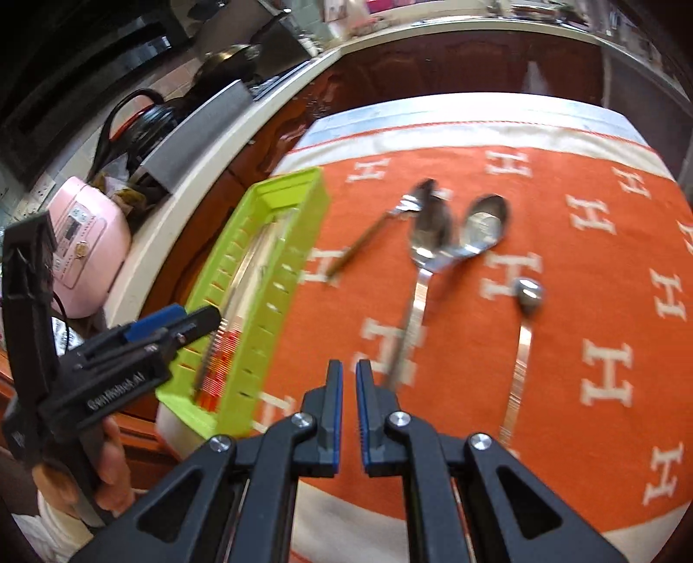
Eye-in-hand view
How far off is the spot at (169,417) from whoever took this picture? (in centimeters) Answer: 26.0 cm
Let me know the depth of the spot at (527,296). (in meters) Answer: 0.161 m
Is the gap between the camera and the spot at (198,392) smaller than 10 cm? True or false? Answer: false
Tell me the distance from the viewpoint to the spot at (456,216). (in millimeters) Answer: 225 mm
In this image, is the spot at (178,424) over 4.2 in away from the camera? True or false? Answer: true
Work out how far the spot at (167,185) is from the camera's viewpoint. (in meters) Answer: 0.362 m
